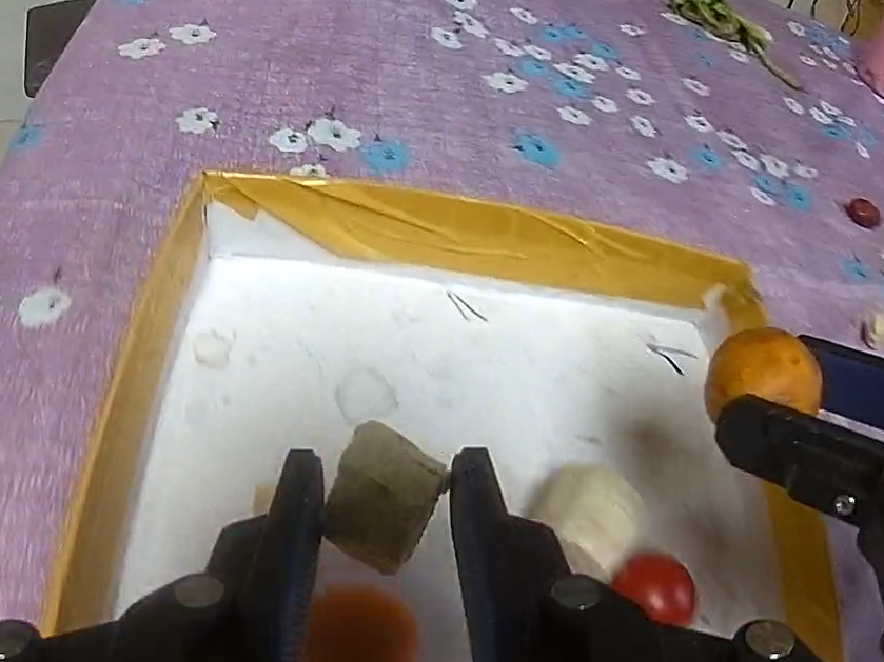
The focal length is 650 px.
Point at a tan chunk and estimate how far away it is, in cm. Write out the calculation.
Pixel: (384, 495)
Edge pixels: (335, 475), (428, 521)
Apparent size = sqrt((428 - 335)**2 + (521 - 475)**2) = 104 px
Actual size ~ 1.8 cm
Distance from the camera = focal length * actual size / apparent size = 650 * 1.8 / 104 = 11.2 cm
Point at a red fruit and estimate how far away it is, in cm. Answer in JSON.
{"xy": [665, 589], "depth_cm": 16.5}
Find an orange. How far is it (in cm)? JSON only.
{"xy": [764, 362], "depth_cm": 13.9}
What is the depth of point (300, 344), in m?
0.230
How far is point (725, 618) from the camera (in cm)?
18.5
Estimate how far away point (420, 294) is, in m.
0.253
